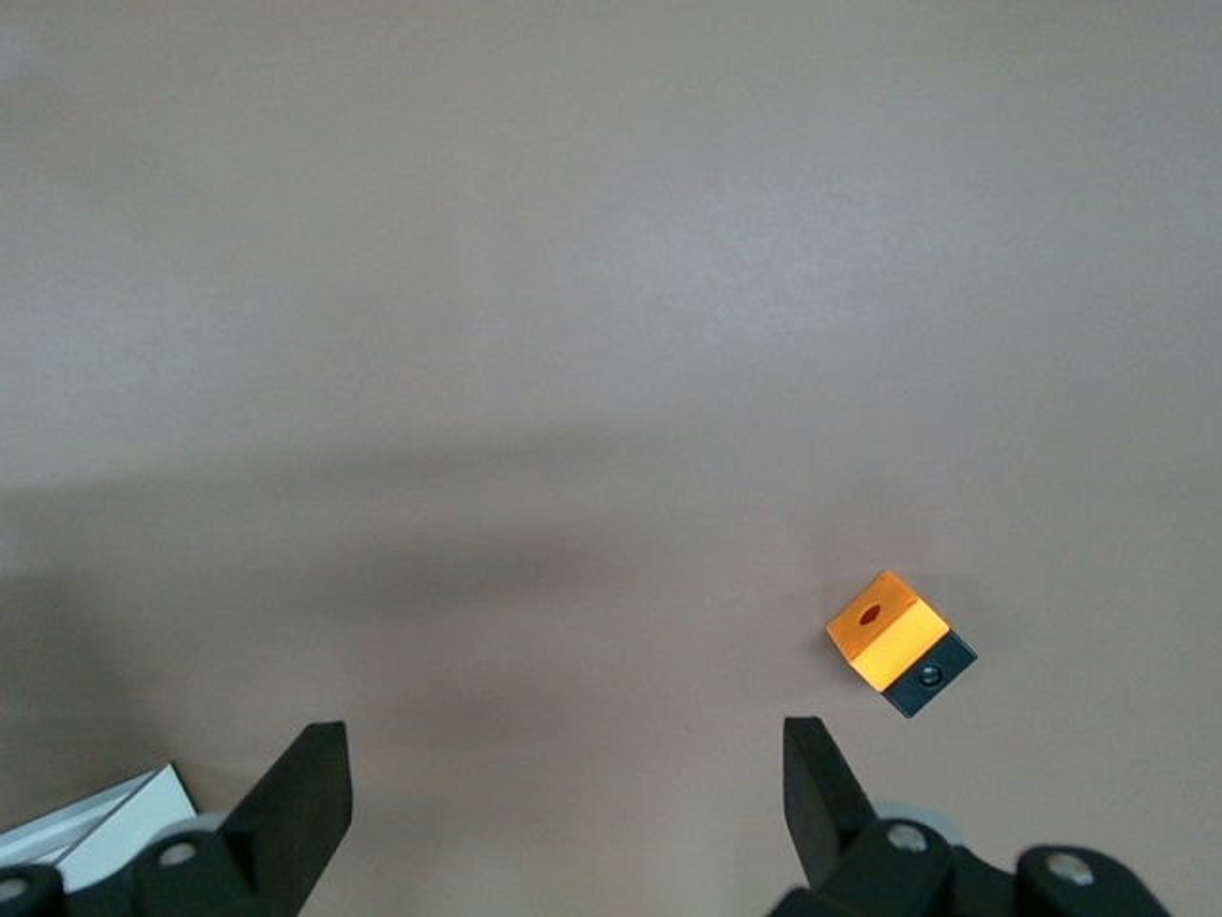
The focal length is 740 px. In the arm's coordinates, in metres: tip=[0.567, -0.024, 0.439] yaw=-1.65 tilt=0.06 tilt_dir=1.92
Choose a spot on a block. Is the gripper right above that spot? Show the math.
Block: at (892, 639)
Going straight down, the gripper lands at: (624, 459)
Error right in the image ≈ 0.198 m
Error up in the image ≈ -0.125 m
Image right, in the arm's axes = (cos(yaw), sin(yaw)) = (cos(-1.65), sin(-1.65)) = (-0.079, -0.997)
Image up, in the arm's axes = (-sin(yaw), cos(yaw)) = (0.997, -0.079)
Move = error right × image right + error up × image up = 0.198 × (-0.079, -0.997) + (-0.125) × (0.997, -0.079) = (-0.140, -0.188) m
Goal = tip + move = (0.567, -0.024) + (-0.140, -0.188) = (0.427, -0.212) m
Distance to move = √((-0.140)² + (-0.188)²) = 0.234 m
Lined up (within 0.02 m)? 0.234 ≥ 0.02, so no
